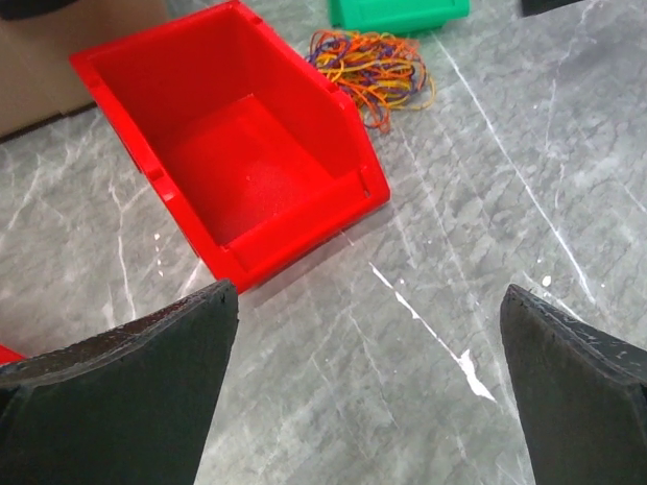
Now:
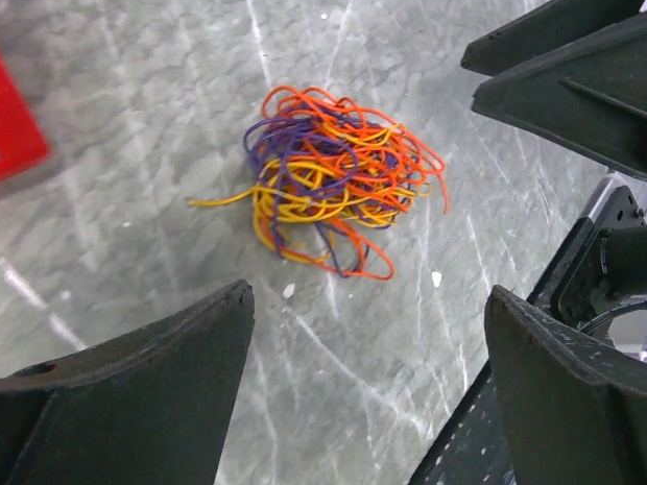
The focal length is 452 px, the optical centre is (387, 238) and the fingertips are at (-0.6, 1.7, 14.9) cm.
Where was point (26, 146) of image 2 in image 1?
[381, 189]
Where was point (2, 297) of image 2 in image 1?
[372, 281]
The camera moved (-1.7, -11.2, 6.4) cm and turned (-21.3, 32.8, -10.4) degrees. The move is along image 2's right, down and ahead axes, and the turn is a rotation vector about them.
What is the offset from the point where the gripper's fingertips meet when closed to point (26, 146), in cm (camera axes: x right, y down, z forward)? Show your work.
Same point in image 1: (381, 189)
Lens distortion: small
With the camera's turn undone = (381, 189) rotated by (21.3, -32.8, 10.4) degrees = (96, -63)
Disparity in y = -63 − 146 = -209 px
Pixels from centre = -63 − 238 = -301 px
Depth = (focal length × move down − pixels from centre × move ahead) ÷ disparity = (452 × (-11.2) − (-301) × 6.4) ÷ (-209) = (-5062.4 − (-1926.4)) ÷ (-209) = -3136 ÷ (-209) = 15.0 cm
Right of the camera = (x − centre x) × depth ÷ focal length = (26 − 387) × 15.0 ÷ 452 = -12.0 cm
Down from the camera = (y − centre y) × depth ÷ focal length = (146 − 238) × 15.0 ÷ 452 = -3.1 cm
From the fingertips = (right, down, depth) − fingertips = (-12.0, -3.1, 15.0) − (-0.6, 1.7, 14.9) = (-11.4, -4.8, 0.1) cm
Is that point where the fingertips would close? no
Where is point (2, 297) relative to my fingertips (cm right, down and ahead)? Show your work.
Same point in image 1: (372, 281)
Lens distortion: small
With the camera's turn undone = (372, 281) rotated by (21.3, -32.8, 10.4) degrees = (73, 62)
Disparity in y = 62 − 297 = -235 px
Pixels from centre = 62 − 238 = -176 px
Depth = (focal length × move down − pixels from centre × move ahead) ÷ disparity = (452 × (-11.2) − (-176) × 6.4) ÷ (-235) = (-5062.4 − (-1126.4)) ÷ (-235) = -3936 ÷ (-235) = 16.7 cm
Right of the camera ≈ -14.4 cm
Down from the camera ≈ 2.2 cm
From the fingertips = (right, down, depth) − fingertips = (-14.4, 2.2, 16.7) − (-0.6, 1.7, 14.9) = (-13.8, 0.5, 1.8) cm
Is that point where the fingertips would close? no
